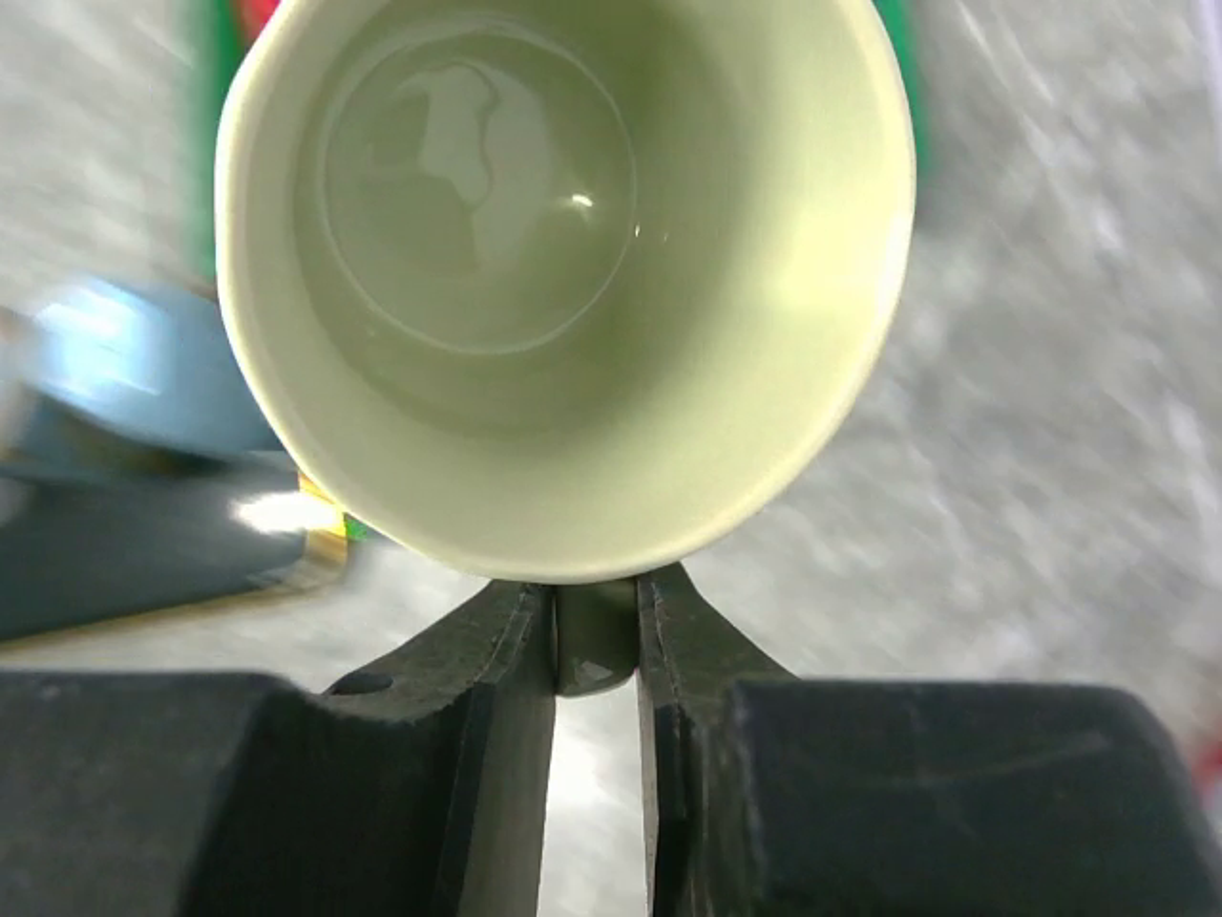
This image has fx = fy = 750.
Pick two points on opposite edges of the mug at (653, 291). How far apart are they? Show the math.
Physical span ~ 8.5 cm
Edges: (220, 291), (898, 291)
Span in the image = 898 - 220 = 678 px
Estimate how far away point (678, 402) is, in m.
0.129
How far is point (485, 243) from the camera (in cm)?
16.5
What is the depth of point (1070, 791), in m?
0.031
